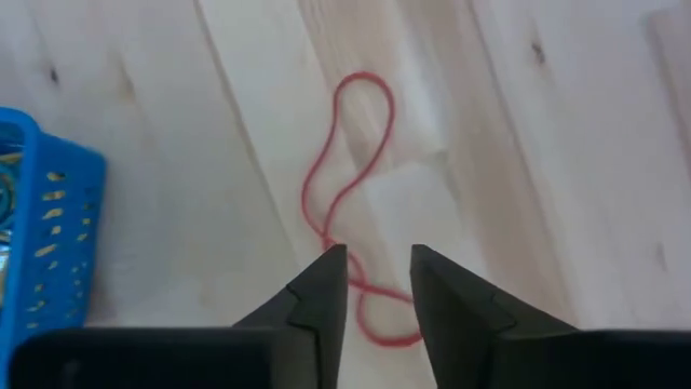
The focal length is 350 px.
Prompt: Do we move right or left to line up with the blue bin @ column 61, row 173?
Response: left

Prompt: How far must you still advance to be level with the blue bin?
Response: ~0.027 m

